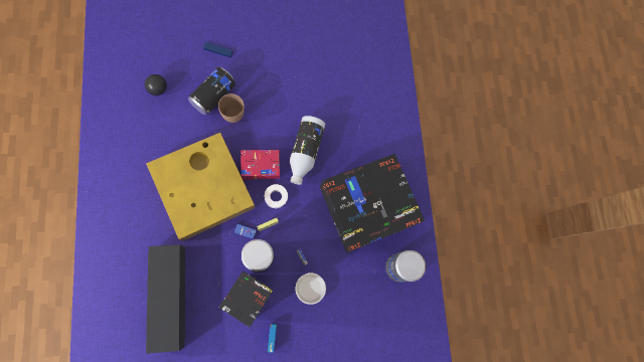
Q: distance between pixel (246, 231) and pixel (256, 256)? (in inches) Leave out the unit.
5
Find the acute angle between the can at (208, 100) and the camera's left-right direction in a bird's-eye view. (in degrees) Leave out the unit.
51
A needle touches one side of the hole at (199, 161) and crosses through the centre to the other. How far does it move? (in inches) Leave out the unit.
2
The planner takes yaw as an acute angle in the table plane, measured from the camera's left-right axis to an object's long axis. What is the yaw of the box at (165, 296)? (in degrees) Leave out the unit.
86
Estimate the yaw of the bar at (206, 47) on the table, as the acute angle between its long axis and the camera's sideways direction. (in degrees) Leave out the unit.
16
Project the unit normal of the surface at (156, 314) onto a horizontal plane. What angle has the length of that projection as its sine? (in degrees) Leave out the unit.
0
